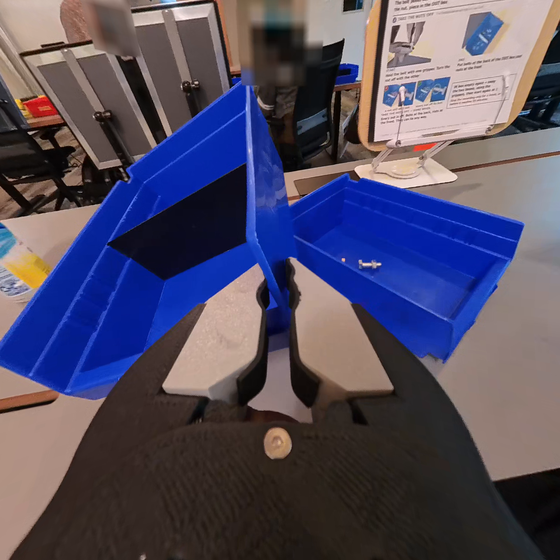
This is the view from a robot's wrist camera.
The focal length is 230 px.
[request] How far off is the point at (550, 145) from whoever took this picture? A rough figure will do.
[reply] About 67cm from the camera.
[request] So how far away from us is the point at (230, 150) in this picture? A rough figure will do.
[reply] Roughly 31cm from the viewpoint.
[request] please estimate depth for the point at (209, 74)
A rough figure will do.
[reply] Around 69cm.
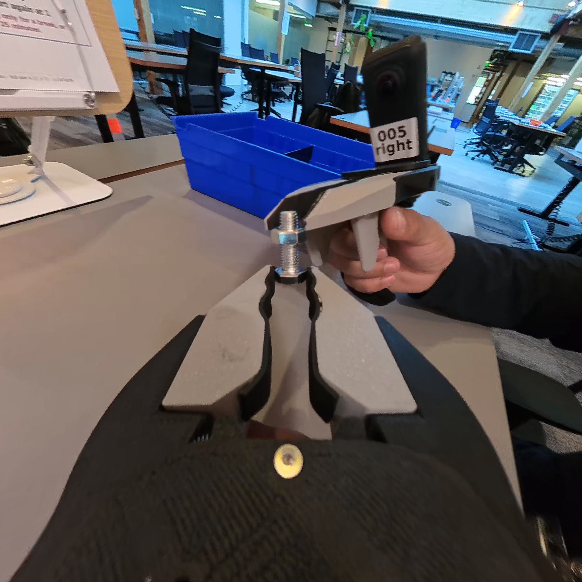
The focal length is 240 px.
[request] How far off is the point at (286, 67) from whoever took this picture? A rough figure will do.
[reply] About 404cm from the camera.
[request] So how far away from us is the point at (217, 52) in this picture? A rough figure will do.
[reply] Roughly 239cm from the viewpoint.
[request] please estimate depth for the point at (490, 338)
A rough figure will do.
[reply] Around 27cm.
